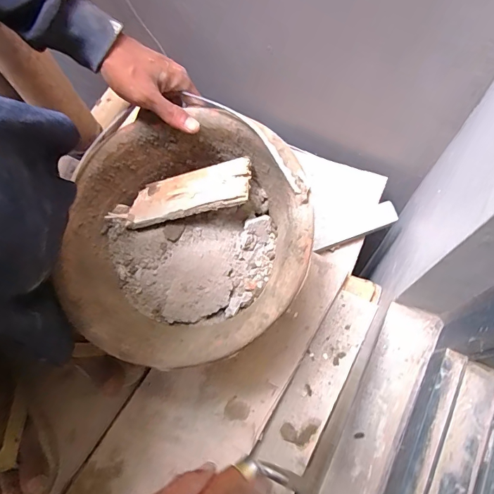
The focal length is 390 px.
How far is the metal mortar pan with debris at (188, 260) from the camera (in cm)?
39.9
